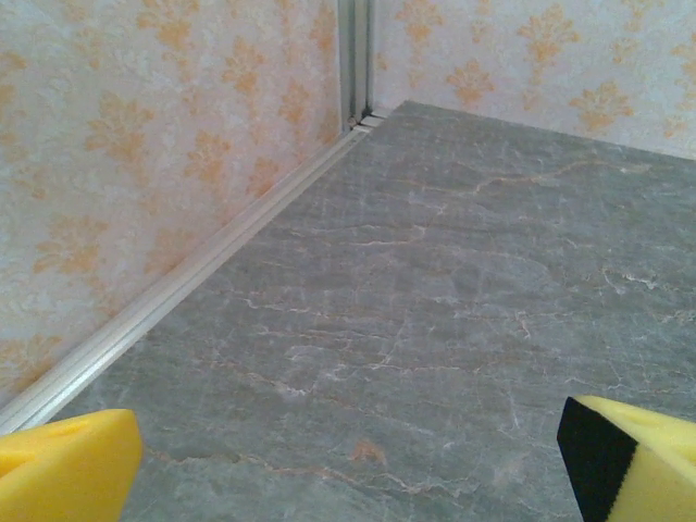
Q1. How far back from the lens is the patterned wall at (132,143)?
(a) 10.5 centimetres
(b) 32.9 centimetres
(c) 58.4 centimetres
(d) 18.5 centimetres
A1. (b)

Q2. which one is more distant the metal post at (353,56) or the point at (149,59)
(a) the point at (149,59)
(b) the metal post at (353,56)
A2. (b)

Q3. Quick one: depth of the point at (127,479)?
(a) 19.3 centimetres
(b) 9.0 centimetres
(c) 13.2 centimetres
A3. (b)

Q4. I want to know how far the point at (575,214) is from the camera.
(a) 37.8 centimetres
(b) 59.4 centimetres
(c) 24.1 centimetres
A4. (a)

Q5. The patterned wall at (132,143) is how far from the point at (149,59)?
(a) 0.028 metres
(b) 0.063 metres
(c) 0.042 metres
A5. (b)

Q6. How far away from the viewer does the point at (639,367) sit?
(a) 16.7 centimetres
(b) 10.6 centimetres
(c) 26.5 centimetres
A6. (c)

